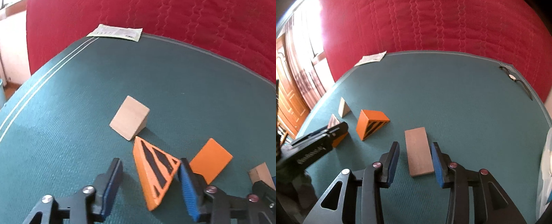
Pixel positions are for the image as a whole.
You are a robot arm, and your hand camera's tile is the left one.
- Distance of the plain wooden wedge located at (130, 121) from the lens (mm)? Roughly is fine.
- 152 mm
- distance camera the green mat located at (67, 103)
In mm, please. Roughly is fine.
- 179 mm
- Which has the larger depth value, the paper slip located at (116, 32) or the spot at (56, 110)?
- The paper slip located at (116, 32)
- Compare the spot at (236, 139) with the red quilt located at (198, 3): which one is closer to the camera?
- The spot at (236, 139)
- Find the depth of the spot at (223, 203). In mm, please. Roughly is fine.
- 57 mm
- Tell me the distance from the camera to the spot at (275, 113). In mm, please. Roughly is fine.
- 243 mm
